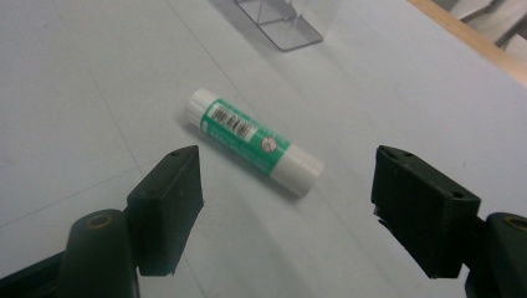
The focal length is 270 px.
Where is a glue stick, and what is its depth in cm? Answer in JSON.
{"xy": [291, 167], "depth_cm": 16.5}
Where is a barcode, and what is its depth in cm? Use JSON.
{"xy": [236, 124], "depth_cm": 17.1}
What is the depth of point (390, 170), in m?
0.09
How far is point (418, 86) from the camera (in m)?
0.27
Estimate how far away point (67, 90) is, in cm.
18.8
